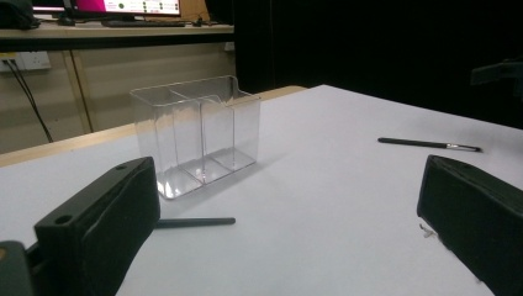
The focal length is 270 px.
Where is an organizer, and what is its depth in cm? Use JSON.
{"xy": [196, 116], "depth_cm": 25.3}
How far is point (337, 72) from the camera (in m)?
1.382
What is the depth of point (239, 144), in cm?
31.1
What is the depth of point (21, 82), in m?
1.094
